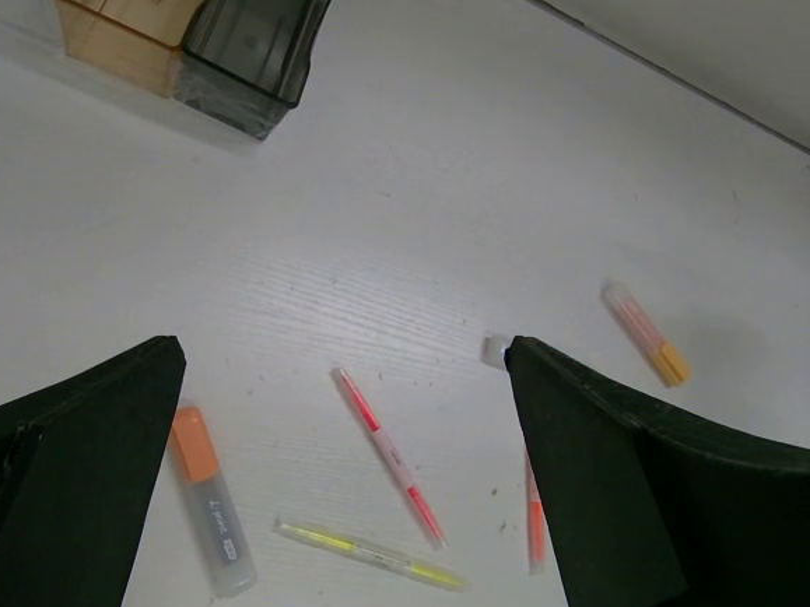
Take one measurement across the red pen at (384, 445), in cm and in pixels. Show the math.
Actual size ≈ 15.1 cm
Edge pixels: (338, 370), (445, 545)
Apparent size = √((445 - 338)² + (545 - 370)²) = 205 px
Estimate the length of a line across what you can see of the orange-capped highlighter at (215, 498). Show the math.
Actual size ≈ 2.1 cm
Edge pixels: (194, 505), (228, 495)
Apparent size = √((228 - 194)² + (505 - 495)²) = 35 px
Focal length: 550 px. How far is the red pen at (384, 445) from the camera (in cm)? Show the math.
Depth = focal length × actual size / apparent size = 550 × 15.1 / 205 = 40.5 cm
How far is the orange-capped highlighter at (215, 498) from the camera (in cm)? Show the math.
Depth = focal length × actual size / apparent size = 550 × 2.1 / 35 = 33.0 cm
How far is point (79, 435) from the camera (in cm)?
9.7
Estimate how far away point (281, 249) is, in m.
0.404
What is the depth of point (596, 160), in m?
0.558
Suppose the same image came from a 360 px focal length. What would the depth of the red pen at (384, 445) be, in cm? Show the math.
Depth = focal length × actual size / apparent size = 360 × 15.1 / 205 = 26.5 cm
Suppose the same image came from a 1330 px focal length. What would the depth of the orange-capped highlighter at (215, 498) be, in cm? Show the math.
Depth = focal length × actual size / apparent size = 1330 × 2.1 / 35 = 79.8 cm
